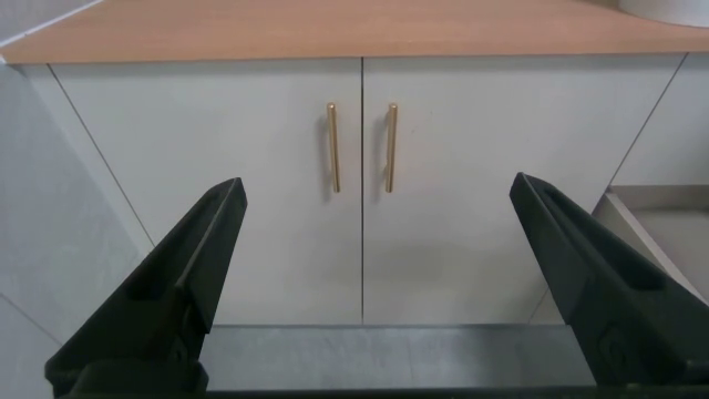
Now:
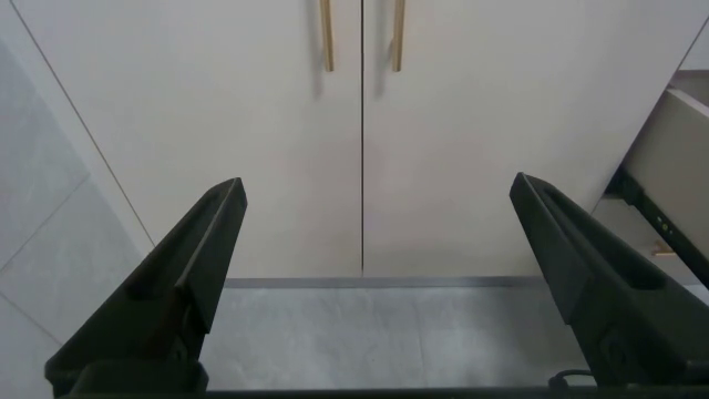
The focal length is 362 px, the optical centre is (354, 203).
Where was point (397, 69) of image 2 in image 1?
[389, 190]
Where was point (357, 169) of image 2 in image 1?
[357, 248]
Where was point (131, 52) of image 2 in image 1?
[180, 176]
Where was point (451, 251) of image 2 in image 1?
[437, 303]
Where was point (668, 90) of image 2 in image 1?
[606, 193]
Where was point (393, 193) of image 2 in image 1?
[387, 264]
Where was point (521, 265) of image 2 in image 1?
[497, 314]
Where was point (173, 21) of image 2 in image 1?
[215, 157]
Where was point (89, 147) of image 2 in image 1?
[140, 236]
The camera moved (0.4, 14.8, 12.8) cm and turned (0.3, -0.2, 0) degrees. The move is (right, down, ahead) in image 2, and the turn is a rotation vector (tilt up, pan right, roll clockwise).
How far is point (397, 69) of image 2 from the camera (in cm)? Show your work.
Same point in image 1: (389, 190)
Lens distortion: small
With the camera's turn undone = (389, 190) rotated by (-0.3, 0.2, 0) degrees = (390, 192)
Disparity in y = 192 - 69 = 123 px
Pixels from centre = 192 - 203 = -11 px
Depth = (focal length × move down - pixels from centre × move ahead) / disparity = (362 × 14.8 - (-11) × 12.8) / 123 = (5357.6 - (-140.8)) / 123 = 5498.4 / 123 = 44.7 cm
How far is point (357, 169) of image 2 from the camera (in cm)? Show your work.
Same point in image 1: (357, 248)
Lens distortion: small
With the camera's turn undone = (357, 248) rotated by (-0.3, 0.2, 0) degrees = (358, 250)
Disparity in y = 250 - 169 = 81 px
Pixels from centre = 250 - 203 = 47 px
Depth = (focal length × move down - pixels from centre × move ahead) / disparity = (362 × 14.8 - 47 × 12.8) / 81 = (5357.6 - 601.6) / 81 = 4756 / 81 = 58.7 cm
